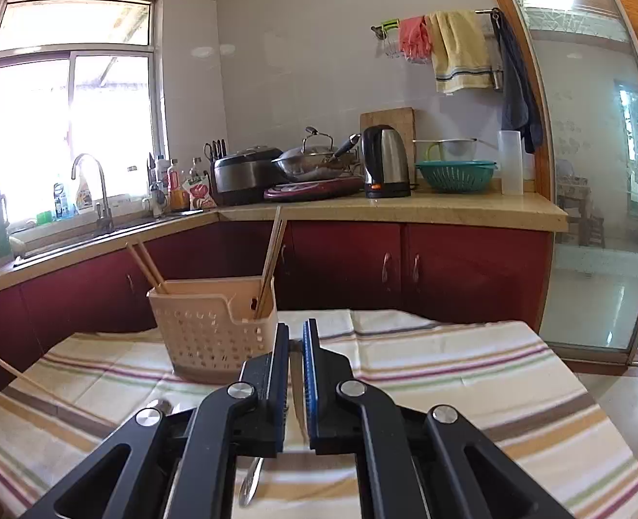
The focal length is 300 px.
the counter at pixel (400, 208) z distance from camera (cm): 69.2
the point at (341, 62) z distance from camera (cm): 120.8
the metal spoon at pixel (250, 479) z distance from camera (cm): 23.8
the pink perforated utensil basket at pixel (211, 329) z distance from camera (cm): 37.8
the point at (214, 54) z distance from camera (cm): 158.3
